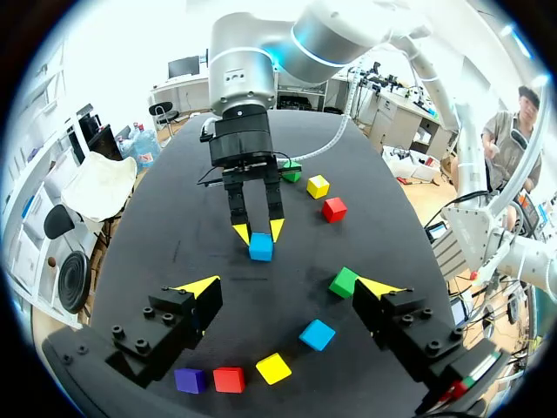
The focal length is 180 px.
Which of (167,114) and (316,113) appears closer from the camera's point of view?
(316,113)

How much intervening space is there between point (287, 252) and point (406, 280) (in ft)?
0.717

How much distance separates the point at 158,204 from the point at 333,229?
1.177ft

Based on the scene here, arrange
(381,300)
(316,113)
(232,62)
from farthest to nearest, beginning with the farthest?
(316,113) > (232,62) > (381,300)

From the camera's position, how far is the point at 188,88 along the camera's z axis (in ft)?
7.502

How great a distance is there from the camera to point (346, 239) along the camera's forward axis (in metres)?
0.306

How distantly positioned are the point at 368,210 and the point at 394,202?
0.089m

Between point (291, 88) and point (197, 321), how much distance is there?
114.87 inches

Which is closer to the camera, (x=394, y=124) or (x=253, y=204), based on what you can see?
(x=253, y=204)

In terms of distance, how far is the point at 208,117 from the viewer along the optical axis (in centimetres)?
61.2

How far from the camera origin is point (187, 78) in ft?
5.845

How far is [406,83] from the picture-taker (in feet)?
5.354

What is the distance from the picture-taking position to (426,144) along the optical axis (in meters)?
1.744

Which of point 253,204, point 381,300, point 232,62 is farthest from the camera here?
point 253,204

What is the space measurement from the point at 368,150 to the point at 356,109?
2.287 metres

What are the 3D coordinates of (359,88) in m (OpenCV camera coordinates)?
(1.005, -1.721, 1.958)

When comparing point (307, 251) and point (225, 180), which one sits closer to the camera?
point (225, 180)

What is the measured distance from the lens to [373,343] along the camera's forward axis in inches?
7.53

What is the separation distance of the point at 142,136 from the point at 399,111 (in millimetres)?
2664

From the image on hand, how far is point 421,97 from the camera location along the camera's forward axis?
1855 mm

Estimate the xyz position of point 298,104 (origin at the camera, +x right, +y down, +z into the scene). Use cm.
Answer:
(17.3, -157.8, 234.5)

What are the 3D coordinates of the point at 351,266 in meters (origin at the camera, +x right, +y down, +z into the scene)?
(0.103, 0.085, 0.273)

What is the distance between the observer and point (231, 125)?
7.70 inches
